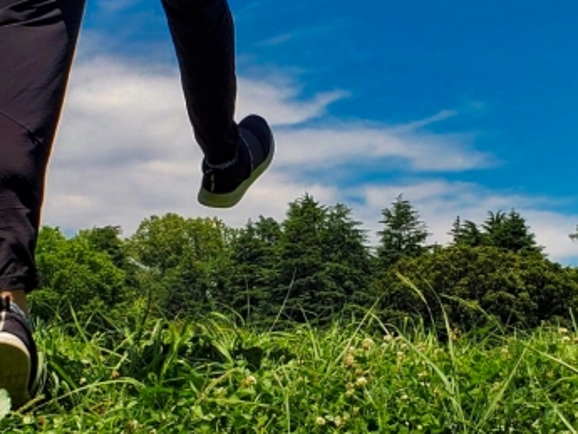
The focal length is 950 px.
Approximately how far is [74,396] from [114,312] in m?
1.24

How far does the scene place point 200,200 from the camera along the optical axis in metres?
3.80

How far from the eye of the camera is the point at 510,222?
2575 inches

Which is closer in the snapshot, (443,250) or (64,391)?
(64,391)

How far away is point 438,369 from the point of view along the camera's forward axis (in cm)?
290

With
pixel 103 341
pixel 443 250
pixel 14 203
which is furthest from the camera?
pixel 443 250

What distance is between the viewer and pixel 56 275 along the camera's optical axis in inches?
2321

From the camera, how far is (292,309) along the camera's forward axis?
428 cm

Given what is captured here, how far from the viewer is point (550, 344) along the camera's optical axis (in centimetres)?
357

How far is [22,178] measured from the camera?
2.72 m

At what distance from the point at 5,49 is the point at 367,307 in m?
1.88

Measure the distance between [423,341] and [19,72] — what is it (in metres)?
1.90

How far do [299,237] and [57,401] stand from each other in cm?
4157

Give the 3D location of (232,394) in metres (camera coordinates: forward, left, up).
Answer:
(2.95, 0.18, -0.55)

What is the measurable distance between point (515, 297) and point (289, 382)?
160 feet

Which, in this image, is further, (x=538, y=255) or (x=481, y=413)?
(x=538, y=255)

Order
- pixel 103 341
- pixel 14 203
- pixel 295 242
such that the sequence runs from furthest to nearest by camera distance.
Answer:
pixel 295 242 → pixel 103 341 → pixel 14 203

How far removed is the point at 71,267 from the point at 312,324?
59.5 metres

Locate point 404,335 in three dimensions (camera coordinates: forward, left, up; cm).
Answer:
(377, -46, -48)

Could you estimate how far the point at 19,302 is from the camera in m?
2.72

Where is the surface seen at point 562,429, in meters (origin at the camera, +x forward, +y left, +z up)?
(2.64, -0.78, -0.61)

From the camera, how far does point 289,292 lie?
3851 millimetres

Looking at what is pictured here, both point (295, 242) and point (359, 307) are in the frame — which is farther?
point (295, 242)
